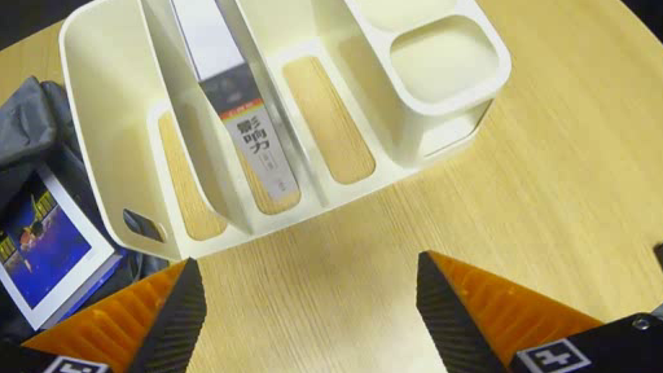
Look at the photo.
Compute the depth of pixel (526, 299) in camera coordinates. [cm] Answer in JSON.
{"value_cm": 11.4}
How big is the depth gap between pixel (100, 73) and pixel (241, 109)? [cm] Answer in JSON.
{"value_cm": 12.4}
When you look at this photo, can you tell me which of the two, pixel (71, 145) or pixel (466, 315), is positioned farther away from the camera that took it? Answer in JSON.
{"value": "pixel (71, 145)"}
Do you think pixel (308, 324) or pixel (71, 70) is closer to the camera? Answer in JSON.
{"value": "pixel (71, 70)"}
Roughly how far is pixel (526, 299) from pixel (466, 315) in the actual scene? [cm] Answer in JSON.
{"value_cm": 2.1}
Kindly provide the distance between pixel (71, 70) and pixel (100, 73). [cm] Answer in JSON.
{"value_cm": 5.3}
